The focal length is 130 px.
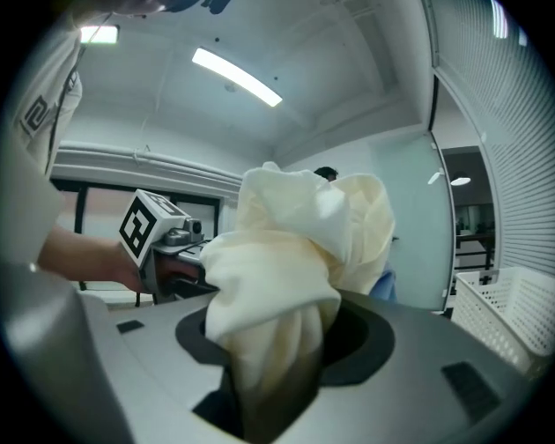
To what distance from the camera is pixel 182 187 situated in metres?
1.861

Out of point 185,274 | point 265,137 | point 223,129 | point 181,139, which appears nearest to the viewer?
point 185,274

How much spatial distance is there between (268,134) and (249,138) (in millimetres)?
431

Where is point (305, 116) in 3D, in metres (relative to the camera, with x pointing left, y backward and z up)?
(-0.543, -2.191, 2.088)

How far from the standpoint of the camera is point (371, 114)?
4.877ft

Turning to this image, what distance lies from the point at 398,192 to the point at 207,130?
3209mm

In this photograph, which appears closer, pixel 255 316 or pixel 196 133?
pixel 255 316

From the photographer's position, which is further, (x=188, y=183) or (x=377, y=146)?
(x=188, y=183)

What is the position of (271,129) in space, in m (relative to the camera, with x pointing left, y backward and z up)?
(0.131, -2.562, 2.016)

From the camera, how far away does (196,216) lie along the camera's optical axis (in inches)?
92.08

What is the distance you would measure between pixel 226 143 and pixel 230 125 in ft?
1.311

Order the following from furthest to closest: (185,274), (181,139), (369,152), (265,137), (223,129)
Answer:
1. (265,137)
2. (223,129)
3. (181,139)
4. (369,152)
5. (185,274)

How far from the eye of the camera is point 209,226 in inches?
98.28

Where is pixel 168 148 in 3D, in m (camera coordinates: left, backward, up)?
(1.797, -1.664, 1.207)

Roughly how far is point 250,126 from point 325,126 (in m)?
1.517

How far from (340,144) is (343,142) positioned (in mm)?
53

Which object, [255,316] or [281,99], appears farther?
[281,99]

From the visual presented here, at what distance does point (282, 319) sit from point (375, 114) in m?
2.698

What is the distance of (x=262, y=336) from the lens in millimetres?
67

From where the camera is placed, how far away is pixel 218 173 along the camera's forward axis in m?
2.003

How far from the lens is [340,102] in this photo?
1836mm

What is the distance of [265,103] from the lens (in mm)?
1906

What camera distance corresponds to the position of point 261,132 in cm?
261.3
